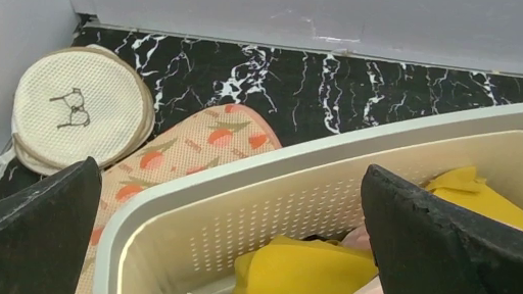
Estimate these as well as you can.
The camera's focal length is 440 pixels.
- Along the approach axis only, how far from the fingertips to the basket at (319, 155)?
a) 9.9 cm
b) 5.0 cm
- a) 9.9 cm
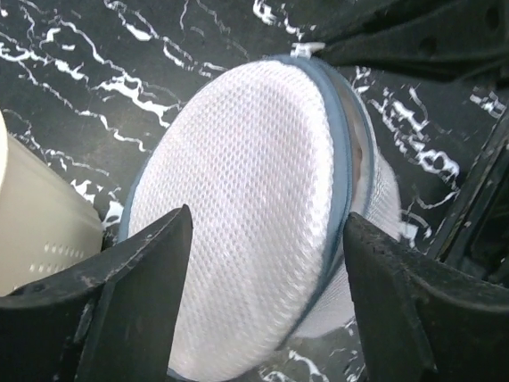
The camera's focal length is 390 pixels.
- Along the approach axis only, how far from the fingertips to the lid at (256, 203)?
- 1.1 cm.
